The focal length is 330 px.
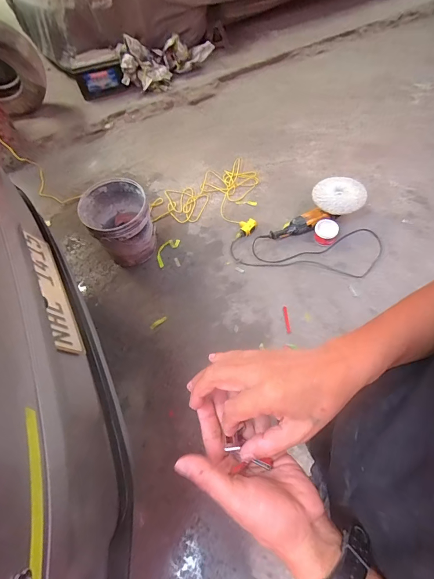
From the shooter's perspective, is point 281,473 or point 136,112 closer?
point 281,473

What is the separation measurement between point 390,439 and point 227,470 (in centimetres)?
15.8

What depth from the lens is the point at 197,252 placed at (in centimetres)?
165.0

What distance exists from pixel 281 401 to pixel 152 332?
1229 mm

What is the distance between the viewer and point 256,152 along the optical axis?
74.32 inches

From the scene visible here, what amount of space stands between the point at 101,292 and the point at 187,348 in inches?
20.03

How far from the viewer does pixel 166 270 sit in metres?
1.617

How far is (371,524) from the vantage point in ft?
0.965

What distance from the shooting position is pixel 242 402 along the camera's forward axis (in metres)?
0.295

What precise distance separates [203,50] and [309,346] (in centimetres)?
203.1

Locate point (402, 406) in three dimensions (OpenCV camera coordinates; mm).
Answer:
(180, 113, 315)

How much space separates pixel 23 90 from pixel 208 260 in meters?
1.464

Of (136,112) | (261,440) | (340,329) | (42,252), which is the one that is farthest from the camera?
(136,112)

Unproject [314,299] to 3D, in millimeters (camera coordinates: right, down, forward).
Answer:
(441, 46, 1477)

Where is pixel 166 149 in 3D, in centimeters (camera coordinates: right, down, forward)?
(-33.7, -93.0, 215.9)

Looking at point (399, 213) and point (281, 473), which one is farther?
point (399, 213)

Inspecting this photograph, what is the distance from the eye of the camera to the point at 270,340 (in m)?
1.414

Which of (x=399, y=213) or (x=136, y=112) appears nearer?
(x=399, y=213)

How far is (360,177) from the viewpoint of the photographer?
1.793m

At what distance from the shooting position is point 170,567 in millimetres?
1068

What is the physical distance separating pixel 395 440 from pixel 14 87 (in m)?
2.350

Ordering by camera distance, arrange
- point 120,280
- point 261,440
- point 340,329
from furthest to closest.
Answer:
1. point 120,280
2. point 340,329
3. point 261,440

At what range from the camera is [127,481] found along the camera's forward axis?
0.736 meters
